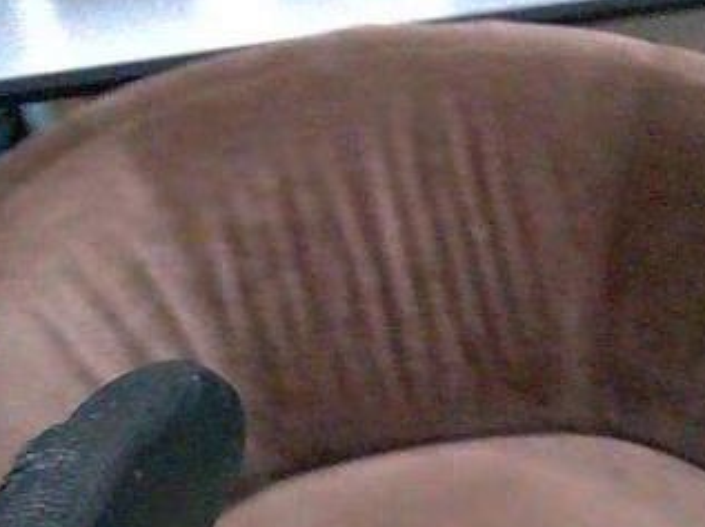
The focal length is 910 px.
Measured from the camera, the surface at [25, 185] is 79 centimetres away.
The 3D distance between the surface at [646, 190] and the surface at [227, 307] comes to 38 centimetres.
The camera depth at the surface at [207, 276] is 82 centimetres.
The surface at [356, 368] sits 84 centimetres from the camera.
The distance from the camera to the surface at [165, 354] is 79 centimetres.
The Euclidean distance from the surface at [67, 310] to the surface at [207, 276] measures 12 centimetres.
